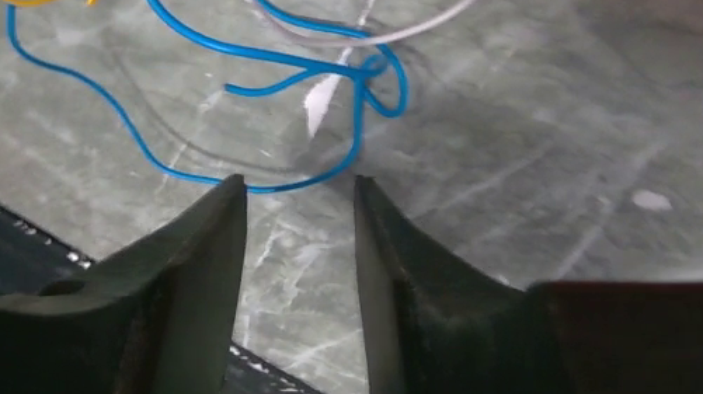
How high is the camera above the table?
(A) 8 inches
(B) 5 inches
(B) 5 inches

